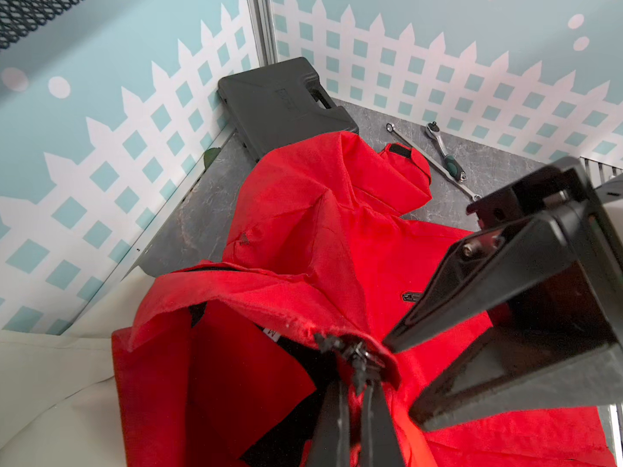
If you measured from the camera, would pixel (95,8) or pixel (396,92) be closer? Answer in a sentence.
Pixel (95,8) is closer to the camera.
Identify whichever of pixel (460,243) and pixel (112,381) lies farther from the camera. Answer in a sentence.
I think pixel (112,381).
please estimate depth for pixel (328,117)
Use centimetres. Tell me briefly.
Looks like 52.9cm.
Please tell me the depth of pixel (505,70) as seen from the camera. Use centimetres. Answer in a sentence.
The depth is 49.4cm.
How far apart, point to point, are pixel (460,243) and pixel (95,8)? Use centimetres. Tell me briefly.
Roughly 46.2cm.
